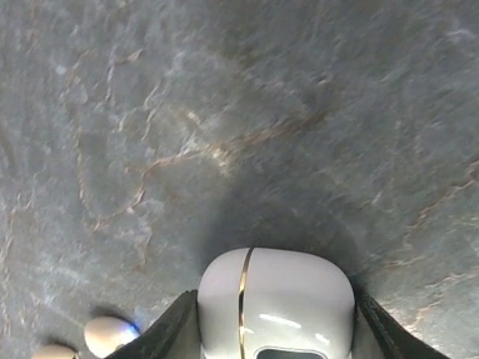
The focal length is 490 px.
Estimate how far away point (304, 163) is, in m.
0.12
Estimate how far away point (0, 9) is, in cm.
11.1
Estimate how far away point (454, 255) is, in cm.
13.0
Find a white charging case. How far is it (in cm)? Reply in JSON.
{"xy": [277, 310], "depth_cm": 12.7}
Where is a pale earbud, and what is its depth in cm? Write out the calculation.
Location: (106, 333)
Edge pixels: (88, 345), (126, 321)
Size in pixels = √((126 - 88)² + (345 - 321)²) = 45 px
Actual size ≈ 1.6 cm
Distance = focal length · actual size / size in pixels = 490 · 1.6 / 45 = 17.4 cm
